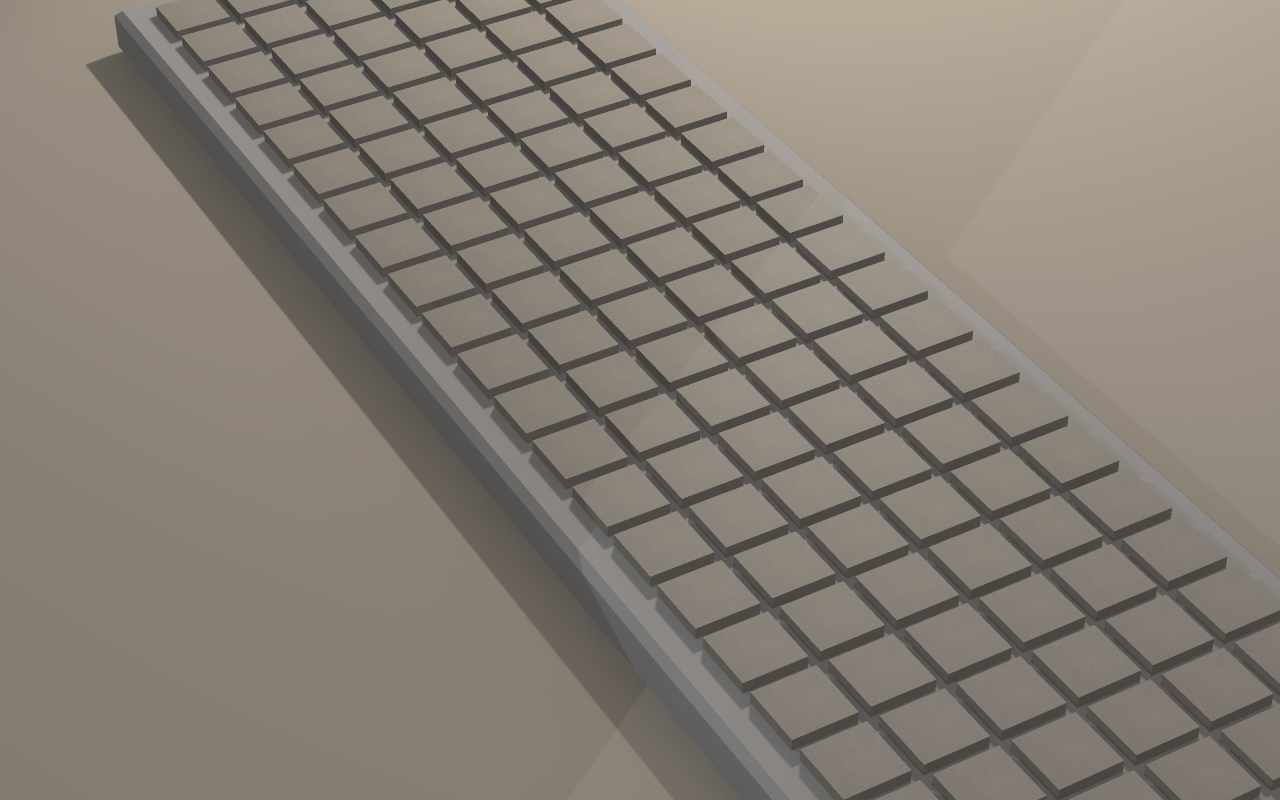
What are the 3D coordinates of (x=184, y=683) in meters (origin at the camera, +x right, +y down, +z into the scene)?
(-0.098, 0.061, 0.597)

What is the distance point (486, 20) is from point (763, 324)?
0.163 metres

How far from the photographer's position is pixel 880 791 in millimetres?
551

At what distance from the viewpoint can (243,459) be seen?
65.7cm

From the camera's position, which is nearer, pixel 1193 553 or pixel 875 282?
pixel 1193 553

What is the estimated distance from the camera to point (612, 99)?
75.1 cm

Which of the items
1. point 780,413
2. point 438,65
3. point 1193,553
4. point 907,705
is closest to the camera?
point 907,705

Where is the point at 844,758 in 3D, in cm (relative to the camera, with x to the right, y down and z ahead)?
(4.1, 7.1, 55.5)

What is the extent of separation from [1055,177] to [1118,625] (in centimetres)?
19.7

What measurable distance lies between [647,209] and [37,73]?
7.86 inches

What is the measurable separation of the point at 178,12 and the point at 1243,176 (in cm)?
30.0

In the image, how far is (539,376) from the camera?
2.153ft

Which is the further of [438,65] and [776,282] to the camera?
[438,65]

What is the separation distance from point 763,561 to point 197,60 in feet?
0.856

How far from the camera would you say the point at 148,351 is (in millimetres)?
691

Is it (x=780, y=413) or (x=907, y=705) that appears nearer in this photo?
(x=907, y=705)

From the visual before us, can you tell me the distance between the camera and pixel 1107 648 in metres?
0.579

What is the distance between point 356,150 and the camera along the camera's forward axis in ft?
2.418

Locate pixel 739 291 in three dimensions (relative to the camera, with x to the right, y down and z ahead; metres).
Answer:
(0.024, -0.026, 0.680)

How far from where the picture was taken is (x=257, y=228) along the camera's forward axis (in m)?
0.733

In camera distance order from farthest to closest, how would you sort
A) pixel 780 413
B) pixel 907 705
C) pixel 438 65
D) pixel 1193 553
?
pixel 438 65 > pixel 780 413 > pixel 1193 553 > pixel 907 705

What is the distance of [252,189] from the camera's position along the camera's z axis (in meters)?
0.732

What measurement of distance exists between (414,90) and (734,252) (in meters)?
0.115
